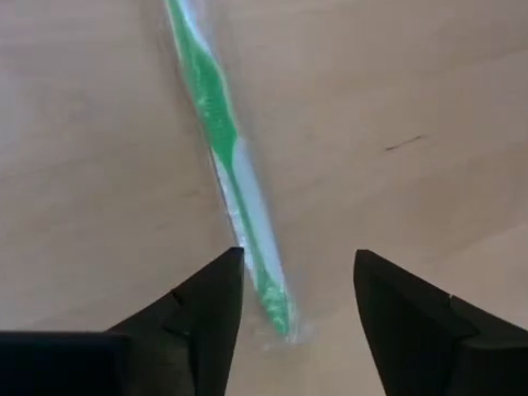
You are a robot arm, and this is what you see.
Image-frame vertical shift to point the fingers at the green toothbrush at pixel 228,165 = Up.
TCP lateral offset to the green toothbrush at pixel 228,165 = 0.023 metres left.
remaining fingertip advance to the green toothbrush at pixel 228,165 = 0.028 metres.
